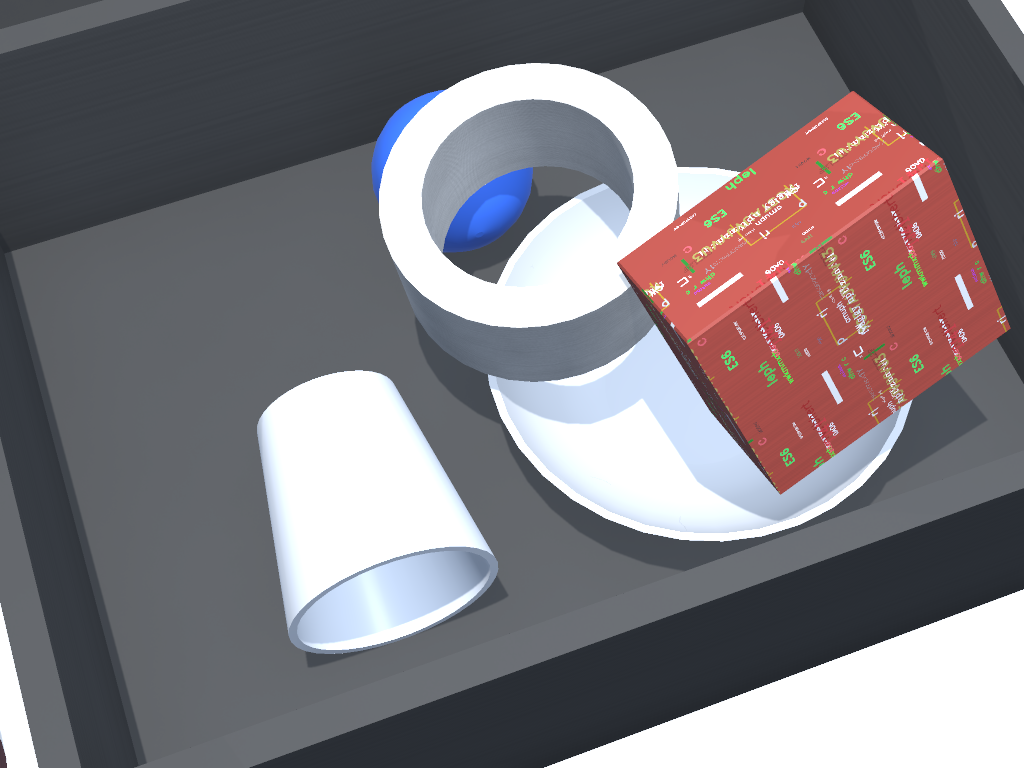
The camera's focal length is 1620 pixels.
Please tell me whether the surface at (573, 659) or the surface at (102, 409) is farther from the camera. surface at (102, 409)
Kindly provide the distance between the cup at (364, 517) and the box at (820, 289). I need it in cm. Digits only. 17.1
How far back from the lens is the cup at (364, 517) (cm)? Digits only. 55.3
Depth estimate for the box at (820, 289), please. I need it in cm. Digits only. 52.0
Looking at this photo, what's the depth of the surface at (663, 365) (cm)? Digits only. 66.2
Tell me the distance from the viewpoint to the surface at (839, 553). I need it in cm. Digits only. 50.0
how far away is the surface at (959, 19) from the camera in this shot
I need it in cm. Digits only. 61.5
